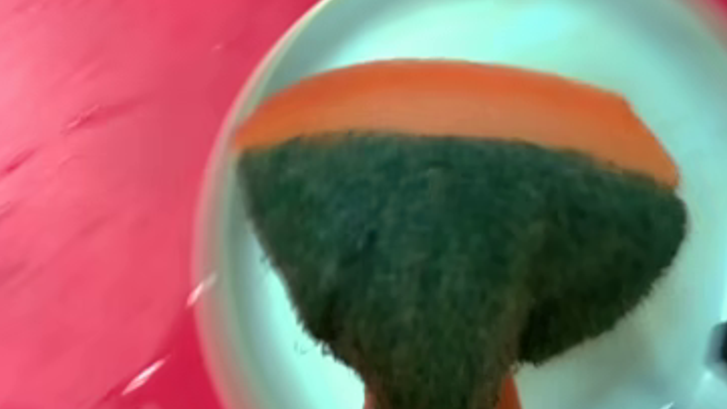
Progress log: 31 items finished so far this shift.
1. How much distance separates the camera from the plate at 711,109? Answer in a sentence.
It's 21.3 cm away.
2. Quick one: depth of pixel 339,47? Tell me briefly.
Estimated at 20.2 cm.
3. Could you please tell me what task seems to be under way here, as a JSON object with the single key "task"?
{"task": "scrubbing a plate"}
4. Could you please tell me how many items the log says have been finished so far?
The log says 31 items have been finished so far.
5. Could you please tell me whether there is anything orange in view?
Yes, there is something orange in view.
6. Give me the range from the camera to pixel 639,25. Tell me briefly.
Close to 21.1 cm.
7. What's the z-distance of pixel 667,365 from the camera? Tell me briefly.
About 20.8 cm.
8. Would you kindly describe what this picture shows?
A fuzzy dark green pad with an orange layer is in front of a round white plate on a shiny, wet-looking reddish-pink surface.
